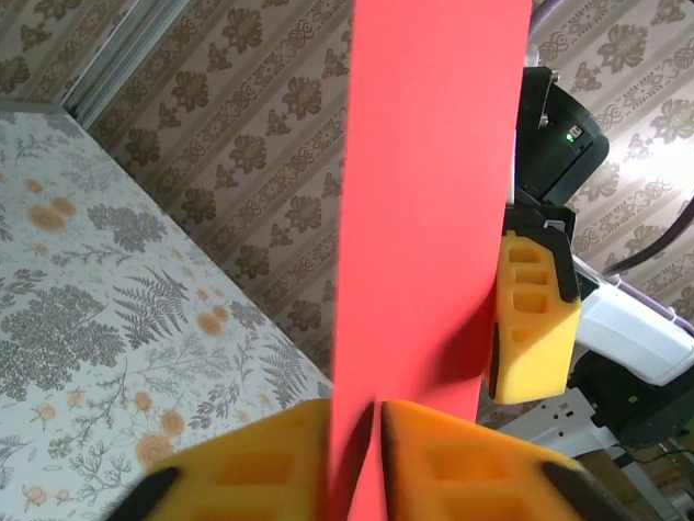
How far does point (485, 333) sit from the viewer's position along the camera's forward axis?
14.0 cm

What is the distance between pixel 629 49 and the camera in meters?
0.599

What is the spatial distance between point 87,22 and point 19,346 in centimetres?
49.2

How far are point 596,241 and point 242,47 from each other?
25.89 inches

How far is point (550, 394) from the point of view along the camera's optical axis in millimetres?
134

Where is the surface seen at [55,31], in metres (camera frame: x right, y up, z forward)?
(-0.404, 0.318, 0.592)

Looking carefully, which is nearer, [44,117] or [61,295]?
[61,295]

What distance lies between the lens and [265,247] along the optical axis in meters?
0.787

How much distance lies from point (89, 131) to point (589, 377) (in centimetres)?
87.0

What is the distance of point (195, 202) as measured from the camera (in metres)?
0.780

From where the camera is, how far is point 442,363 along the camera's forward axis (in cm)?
12.2

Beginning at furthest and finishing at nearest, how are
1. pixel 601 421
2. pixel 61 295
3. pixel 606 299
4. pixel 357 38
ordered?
pixel 61 295 → pixel 601 421 → pixel 606 299 → pixel 357 38

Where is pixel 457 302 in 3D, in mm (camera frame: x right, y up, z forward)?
(31, -12, 119)

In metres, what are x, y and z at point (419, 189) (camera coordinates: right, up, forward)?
(0.015, 0.015, 0.091)

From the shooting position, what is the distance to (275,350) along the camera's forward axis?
0.700 meters

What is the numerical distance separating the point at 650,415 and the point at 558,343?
14.74 inches

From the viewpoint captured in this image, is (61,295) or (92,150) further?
(92,150)

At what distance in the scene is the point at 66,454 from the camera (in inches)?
14.07

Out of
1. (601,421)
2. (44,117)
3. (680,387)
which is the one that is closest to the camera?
(680,387)

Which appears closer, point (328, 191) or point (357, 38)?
point (357, 38)

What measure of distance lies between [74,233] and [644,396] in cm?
66.2

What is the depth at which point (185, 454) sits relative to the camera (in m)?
0.067
